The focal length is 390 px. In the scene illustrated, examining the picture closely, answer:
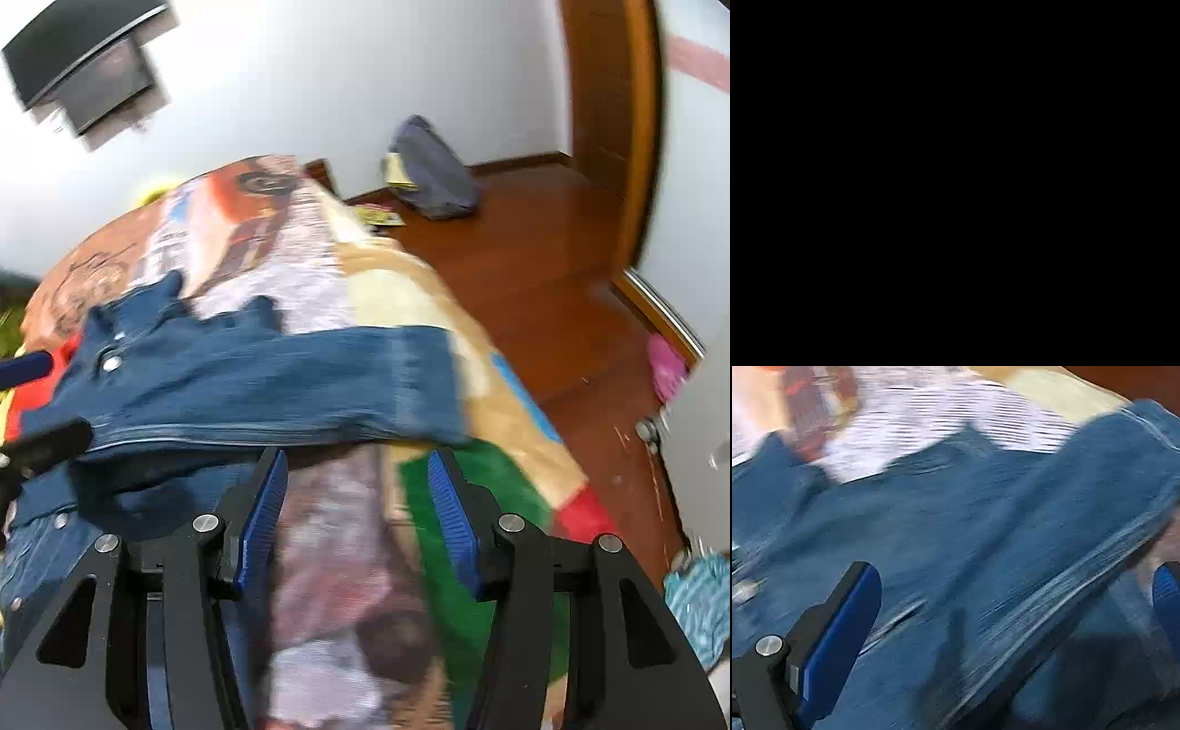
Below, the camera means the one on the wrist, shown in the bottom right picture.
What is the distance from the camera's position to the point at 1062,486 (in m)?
0.23

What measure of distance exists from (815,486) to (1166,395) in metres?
1.02

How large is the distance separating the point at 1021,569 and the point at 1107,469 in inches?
3.65

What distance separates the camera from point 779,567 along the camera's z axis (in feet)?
0.91

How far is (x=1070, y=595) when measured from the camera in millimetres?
187

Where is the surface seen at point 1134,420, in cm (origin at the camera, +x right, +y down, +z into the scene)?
(13.4, -9.3, 25.4)

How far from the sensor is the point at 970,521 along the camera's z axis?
24.6 cm

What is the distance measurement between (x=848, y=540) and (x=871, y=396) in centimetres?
20.1

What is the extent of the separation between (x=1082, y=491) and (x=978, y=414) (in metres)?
0.14

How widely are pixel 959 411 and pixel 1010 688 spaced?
236 millimetres

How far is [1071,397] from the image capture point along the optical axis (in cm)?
32.2

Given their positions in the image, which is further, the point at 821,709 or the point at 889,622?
the point at 889,622

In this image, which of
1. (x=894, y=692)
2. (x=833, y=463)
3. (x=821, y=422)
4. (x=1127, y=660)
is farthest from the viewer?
(x=821, y=422)

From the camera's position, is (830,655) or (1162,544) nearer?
(830,655)

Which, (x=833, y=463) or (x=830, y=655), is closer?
(x=830, y=655)

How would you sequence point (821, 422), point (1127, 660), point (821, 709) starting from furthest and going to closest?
point (821, 422)
point (1127, 660)
point (821, 709)

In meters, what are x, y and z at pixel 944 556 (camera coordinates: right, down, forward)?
(-0.008, 0.005, 0.247)

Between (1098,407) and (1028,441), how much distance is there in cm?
8.6

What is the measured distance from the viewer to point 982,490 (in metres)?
0.25

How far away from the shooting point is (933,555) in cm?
25.6

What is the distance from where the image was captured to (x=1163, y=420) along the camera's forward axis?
0.828 ft

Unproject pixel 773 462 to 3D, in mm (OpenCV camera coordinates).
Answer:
(-157, -64, 294)

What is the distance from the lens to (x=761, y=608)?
270mm
